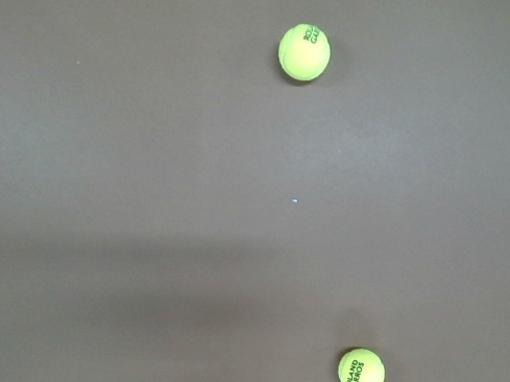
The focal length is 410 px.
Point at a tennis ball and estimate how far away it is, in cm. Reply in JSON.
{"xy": [304, 45], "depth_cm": 51.1}
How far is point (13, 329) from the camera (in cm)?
63.2
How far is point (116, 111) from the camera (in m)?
0.58
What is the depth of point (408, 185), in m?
0.60
